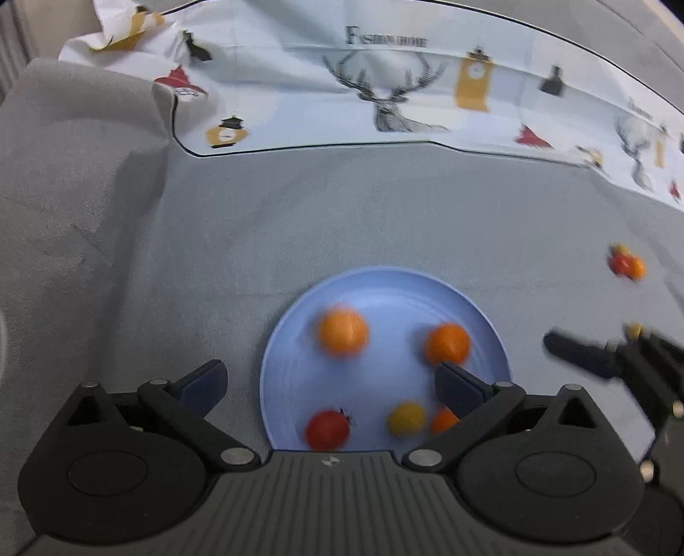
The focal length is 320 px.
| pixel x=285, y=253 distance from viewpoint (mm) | 291 |
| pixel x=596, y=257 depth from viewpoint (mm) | 331 |
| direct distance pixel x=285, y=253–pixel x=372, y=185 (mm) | 131 |
